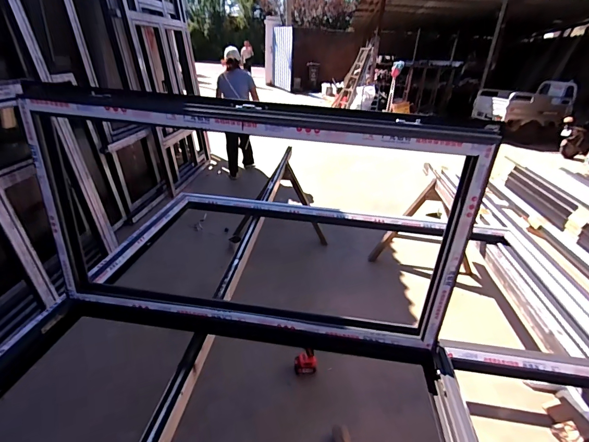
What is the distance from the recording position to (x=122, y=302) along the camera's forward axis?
1.095m

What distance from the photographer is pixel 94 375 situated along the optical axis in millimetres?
1853

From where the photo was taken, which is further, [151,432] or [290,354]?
[290,354]

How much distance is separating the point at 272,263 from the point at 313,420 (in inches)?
42.35

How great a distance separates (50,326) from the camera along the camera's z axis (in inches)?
42.67

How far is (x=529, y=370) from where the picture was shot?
3.464 ft

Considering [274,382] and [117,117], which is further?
[274,382]

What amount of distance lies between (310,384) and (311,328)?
1.187m

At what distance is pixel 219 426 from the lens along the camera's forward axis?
1857 mm

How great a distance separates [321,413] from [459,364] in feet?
3.779

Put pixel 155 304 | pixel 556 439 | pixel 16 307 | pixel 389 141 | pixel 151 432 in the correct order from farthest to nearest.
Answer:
1. pixel 16 307
2. pixel 556 439
3. pixel 155 304
4. pixel 151 432
5. pixel 389 141

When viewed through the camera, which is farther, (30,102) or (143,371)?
(143,371)

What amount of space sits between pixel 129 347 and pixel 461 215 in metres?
1.864

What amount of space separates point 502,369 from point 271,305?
1.653m

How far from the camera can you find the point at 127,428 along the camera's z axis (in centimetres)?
173.2

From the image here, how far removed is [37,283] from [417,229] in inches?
92.63

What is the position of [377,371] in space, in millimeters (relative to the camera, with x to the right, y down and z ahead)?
(467, 845, 1958)

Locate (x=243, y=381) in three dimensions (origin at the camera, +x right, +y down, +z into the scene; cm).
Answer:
(-29.4, 91.9, 199.9)

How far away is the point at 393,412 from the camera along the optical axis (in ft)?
6.042

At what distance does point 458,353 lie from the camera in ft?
3.577

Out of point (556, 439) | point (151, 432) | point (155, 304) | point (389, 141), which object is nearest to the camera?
point (389, 141)

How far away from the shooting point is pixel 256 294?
2.466 meters

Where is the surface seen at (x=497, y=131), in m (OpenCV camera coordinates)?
(0.463, -0.204, 0.795)
